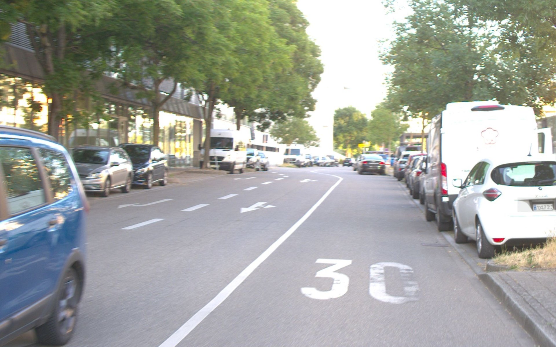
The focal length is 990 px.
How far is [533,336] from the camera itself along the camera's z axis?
902 cm

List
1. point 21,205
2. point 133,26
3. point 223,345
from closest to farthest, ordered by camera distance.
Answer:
point 21,205 → point 223,345 → point 133,26

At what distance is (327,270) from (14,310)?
7.80m

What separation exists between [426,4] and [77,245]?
62.2ft

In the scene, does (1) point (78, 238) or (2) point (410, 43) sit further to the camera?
(2) point (410, 43)

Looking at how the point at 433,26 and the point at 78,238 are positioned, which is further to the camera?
the point at 433,26

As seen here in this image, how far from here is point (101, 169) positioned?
29.3 meters

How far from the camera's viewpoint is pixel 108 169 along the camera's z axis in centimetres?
2937

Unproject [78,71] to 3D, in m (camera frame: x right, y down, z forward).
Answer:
(-5.25, -2.60, 26.31)

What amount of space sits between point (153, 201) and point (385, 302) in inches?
765

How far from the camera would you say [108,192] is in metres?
28.9

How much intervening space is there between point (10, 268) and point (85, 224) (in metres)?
1.68

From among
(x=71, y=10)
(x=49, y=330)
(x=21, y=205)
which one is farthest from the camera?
(x=71, y=10)

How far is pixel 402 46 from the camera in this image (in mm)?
25316

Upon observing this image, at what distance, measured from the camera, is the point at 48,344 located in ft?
24.1

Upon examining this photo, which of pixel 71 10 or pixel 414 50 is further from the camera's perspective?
pixel 414 50

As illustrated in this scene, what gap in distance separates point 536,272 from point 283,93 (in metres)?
40.4

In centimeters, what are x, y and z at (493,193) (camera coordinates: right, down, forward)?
(330, 36, 1506)

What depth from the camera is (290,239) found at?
18.5 m

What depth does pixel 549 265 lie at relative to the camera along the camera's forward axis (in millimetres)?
12675

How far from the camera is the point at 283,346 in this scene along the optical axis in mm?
8289

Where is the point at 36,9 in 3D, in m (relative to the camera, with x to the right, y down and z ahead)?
(-3.73, -2.48, 15.43)

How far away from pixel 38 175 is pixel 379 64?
2136 cm
